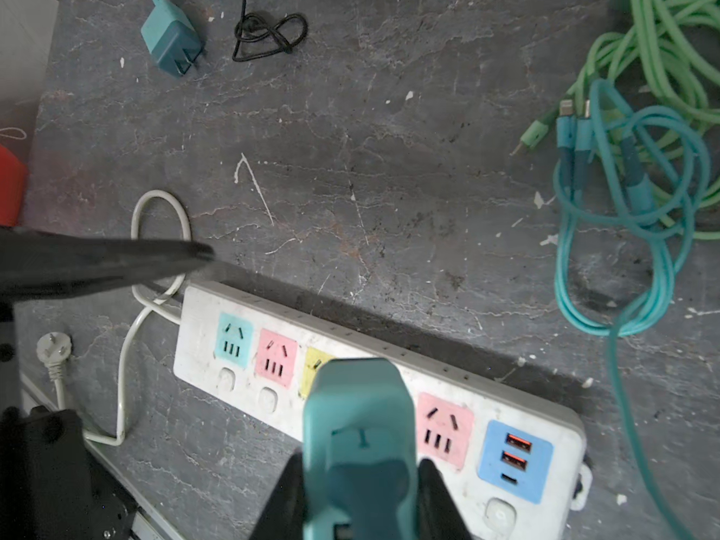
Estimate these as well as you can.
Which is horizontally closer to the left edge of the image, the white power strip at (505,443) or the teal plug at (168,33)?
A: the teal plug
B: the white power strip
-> A
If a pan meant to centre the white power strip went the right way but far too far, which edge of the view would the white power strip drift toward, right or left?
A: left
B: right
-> A
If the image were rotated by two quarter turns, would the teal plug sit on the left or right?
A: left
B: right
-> B
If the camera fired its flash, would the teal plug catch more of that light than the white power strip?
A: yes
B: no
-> B
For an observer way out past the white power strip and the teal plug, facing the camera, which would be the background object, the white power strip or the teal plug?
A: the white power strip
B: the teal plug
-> A
